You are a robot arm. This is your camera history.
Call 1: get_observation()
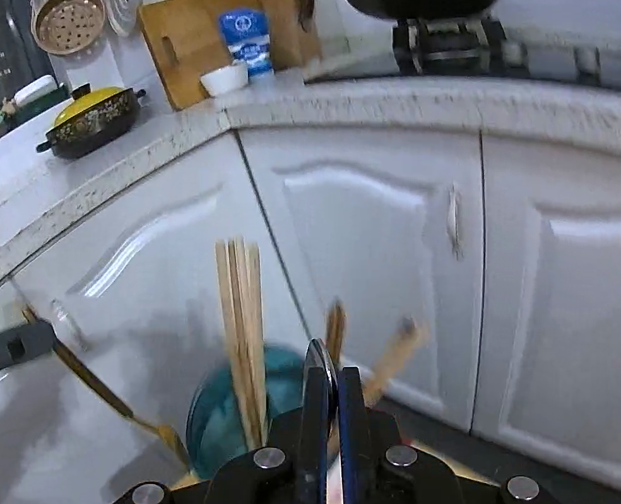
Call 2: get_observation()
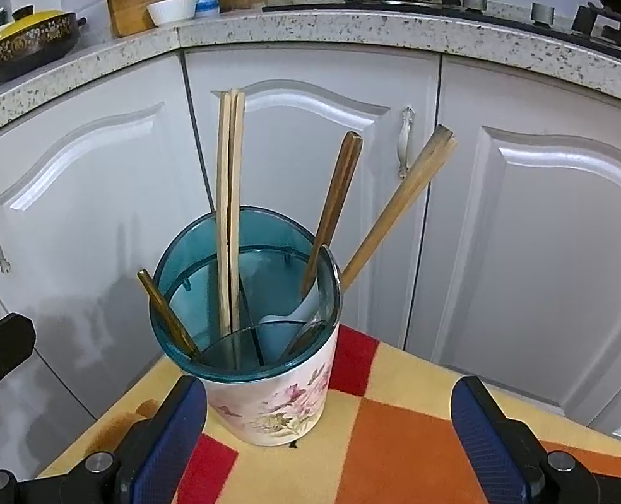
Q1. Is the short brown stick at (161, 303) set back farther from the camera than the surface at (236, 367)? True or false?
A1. False.

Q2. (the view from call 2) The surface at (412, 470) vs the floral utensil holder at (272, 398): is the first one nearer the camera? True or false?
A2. False.

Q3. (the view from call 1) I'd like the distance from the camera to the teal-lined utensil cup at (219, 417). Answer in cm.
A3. Estimated at 29 centimeters.

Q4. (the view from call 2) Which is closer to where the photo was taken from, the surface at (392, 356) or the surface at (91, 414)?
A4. The surface at (392, 356) is closest.

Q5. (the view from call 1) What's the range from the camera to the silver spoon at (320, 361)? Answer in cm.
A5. Estimated at 13 centimeters.

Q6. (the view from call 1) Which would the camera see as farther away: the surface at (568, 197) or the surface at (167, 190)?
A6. The surface at (167, 190) is further away.

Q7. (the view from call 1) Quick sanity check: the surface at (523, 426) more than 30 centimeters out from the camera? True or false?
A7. True.

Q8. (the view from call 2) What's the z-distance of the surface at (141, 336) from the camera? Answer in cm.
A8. Looks like 73 centimeters.

